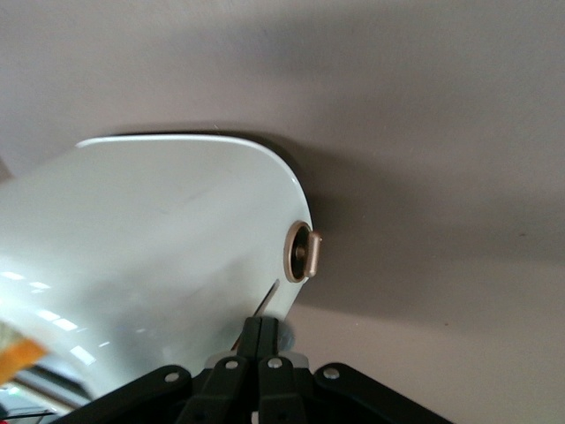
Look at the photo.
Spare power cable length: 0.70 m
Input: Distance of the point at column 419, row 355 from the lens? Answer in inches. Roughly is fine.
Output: 11 inches.
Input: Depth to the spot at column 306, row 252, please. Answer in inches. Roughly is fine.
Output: 9 inches.
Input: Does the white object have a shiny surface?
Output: Yes, it shows bright reflections.
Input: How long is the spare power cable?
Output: 0.70 m
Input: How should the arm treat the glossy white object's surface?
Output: Use light contact and avoid dragging the metal parts across it, since the shiny finish could scratch.
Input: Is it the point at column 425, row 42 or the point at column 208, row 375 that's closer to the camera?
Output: The point at column 208, row 375.
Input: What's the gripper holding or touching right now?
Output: It doesn't look like it's holding anything, and I can't tell from this view whether it's touching the white object.
